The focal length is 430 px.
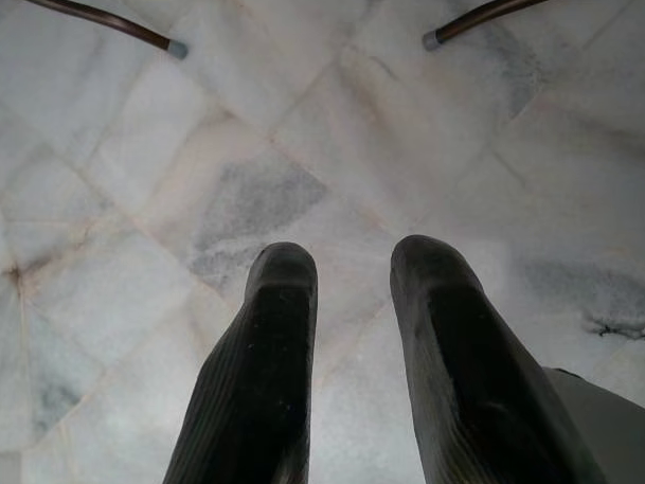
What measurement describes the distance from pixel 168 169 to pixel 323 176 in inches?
10.75

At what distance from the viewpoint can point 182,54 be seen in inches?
29.67

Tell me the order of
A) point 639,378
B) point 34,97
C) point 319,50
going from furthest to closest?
point 34,97 > point 319,50 > point 639,378

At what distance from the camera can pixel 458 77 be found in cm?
66.0

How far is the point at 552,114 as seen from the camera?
63.0 cm

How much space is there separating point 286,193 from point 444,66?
12.47 inches

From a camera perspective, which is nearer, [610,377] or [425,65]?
[610,377]

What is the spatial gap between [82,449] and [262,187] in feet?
1.800

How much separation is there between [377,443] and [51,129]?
0.814 metres

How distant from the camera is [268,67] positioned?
71.8 cm

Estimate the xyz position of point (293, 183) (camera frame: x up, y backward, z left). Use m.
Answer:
(0.093, -0.695, 0.045)

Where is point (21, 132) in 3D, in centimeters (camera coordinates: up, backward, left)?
(21.3, -83.9, 58.7)

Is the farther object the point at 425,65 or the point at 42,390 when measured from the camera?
the point at 42,390

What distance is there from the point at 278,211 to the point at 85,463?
547mm

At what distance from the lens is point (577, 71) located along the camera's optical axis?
0.628 meters

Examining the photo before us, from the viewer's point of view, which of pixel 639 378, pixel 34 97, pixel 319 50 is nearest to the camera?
pixel 639 378

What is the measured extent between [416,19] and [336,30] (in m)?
0.129

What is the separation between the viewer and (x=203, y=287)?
2.342ft

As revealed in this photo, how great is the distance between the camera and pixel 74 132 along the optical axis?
2.646 feet

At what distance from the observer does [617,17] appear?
623 mm

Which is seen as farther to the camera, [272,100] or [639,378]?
[272,100]

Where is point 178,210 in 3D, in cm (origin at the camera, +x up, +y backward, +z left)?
(5.4, -73.2, 24.4)

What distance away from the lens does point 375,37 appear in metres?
0.689
